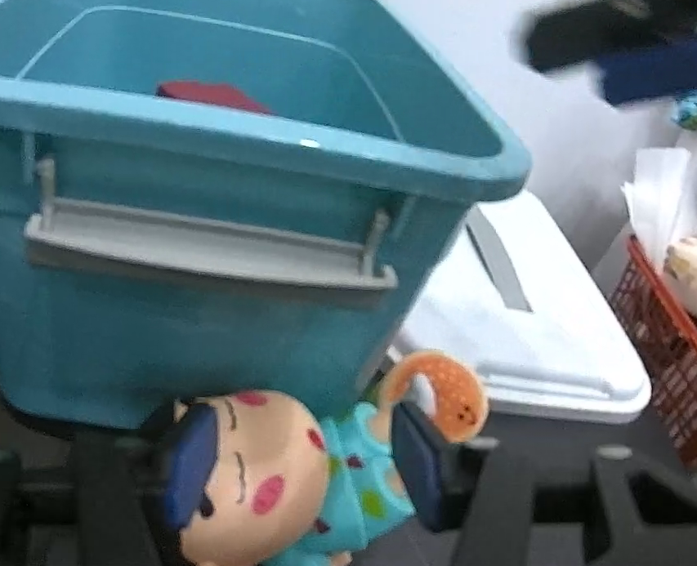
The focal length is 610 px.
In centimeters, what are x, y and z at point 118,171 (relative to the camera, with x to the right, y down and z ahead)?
(-6.1, -3.0, 15.0)

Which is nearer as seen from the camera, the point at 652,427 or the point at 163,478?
the point at 163,478

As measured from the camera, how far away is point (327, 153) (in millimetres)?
150

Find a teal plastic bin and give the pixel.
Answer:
[114,285]

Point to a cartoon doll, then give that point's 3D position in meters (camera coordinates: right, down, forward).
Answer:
(265, 486), at (-0.025, 0.063, 0.178)

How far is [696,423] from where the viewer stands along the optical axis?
1.245ft

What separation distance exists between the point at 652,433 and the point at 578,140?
0.295m

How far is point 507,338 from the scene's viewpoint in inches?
13.66

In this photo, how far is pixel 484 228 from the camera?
447 mm

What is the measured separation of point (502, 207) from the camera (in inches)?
19.43

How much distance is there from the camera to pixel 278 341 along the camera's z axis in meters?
0.209

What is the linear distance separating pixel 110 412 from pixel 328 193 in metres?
0.133

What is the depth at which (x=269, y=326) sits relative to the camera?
0.663 ft

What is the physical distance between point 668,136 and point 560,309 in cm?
27.6

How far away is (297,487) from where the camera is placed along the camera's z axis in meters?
0.183

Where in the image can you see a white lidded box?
(539, 343)

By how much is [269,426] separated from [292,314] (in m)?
0.038

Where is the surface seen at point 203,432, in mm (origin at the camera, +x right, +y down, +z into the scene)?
(-31, 33, 127)

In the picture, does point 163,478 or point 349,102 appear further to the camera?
point 349,102

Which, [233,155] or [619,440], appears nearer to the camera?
[233,155]
